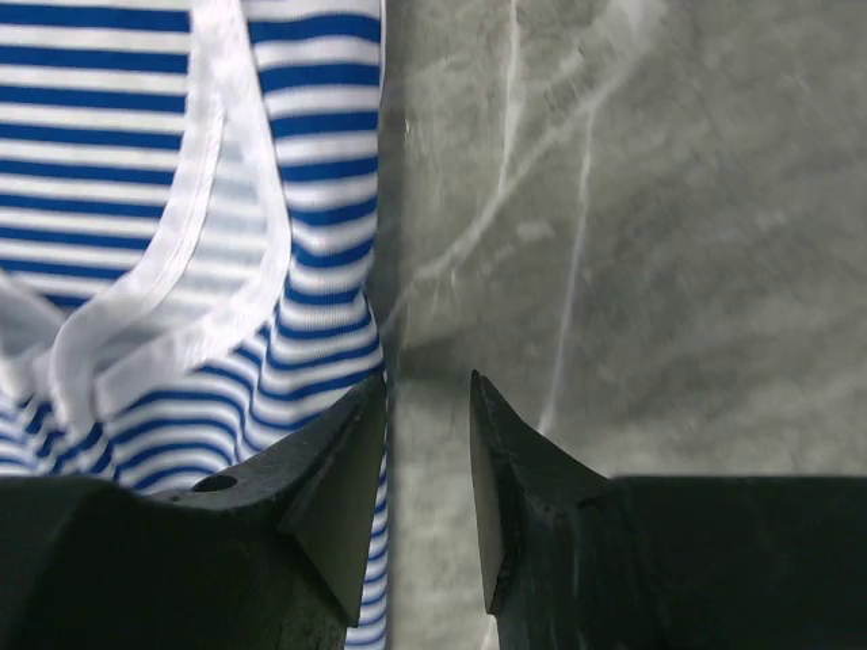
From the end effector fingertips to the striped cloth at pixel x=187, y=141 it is nine centimetres.
